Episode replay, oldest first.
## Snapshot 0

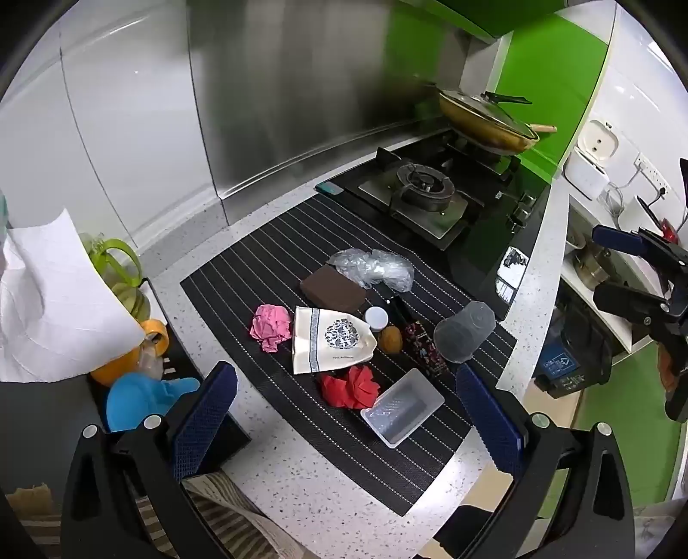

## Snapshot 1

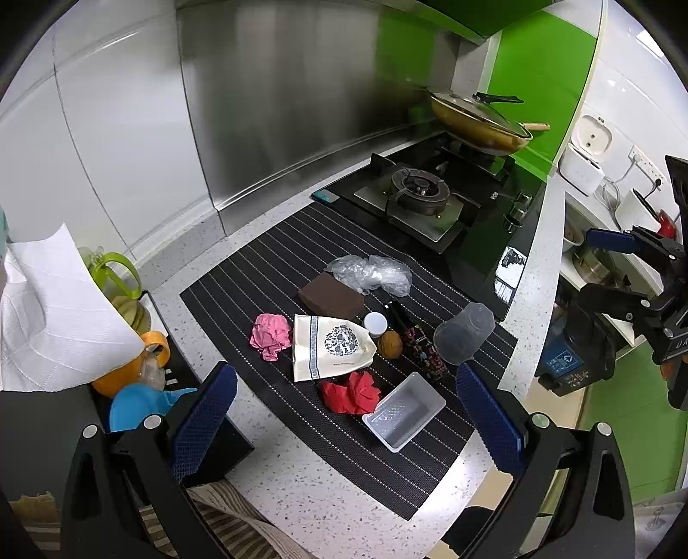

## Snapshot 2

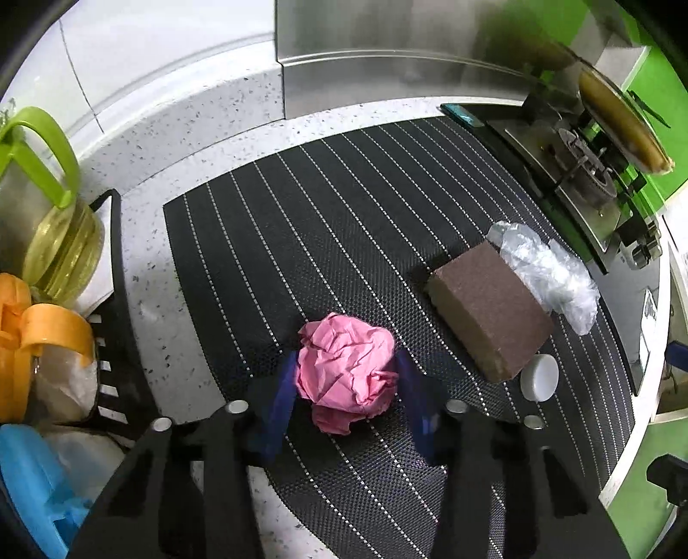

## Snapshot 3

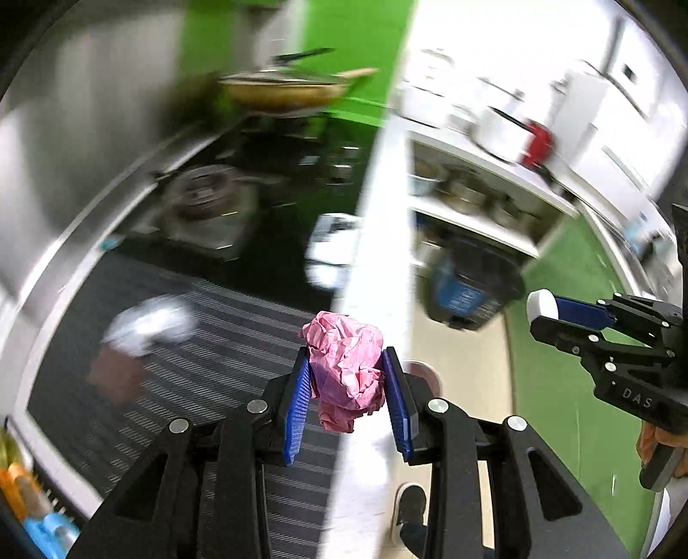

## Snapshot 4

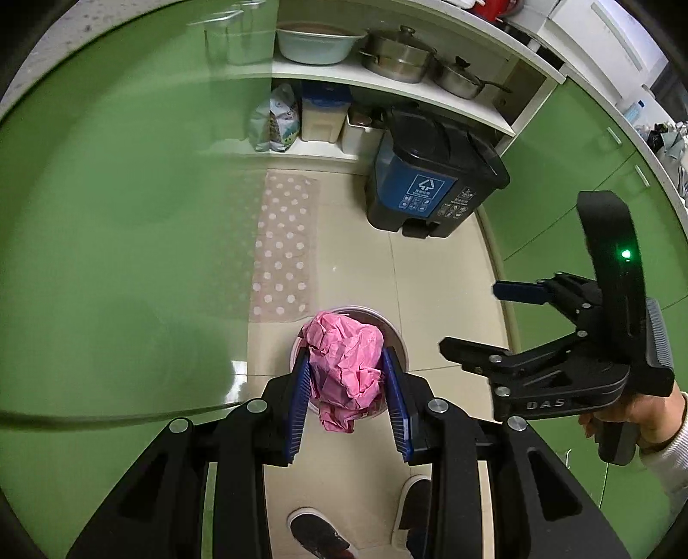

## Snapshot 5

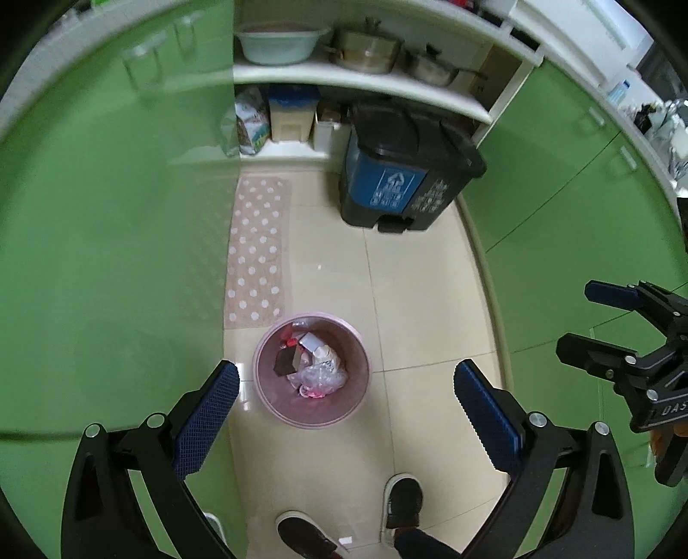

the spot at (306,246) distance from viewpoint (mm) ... 858
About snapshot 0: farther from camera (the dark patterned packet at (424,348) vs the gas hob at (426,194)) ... gas hob
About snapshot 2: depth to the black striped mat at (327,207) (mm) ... 171
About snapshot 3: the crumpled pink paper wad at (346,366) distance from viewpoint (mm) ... 104
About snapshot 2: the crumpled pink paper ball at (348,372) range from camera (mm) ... 100
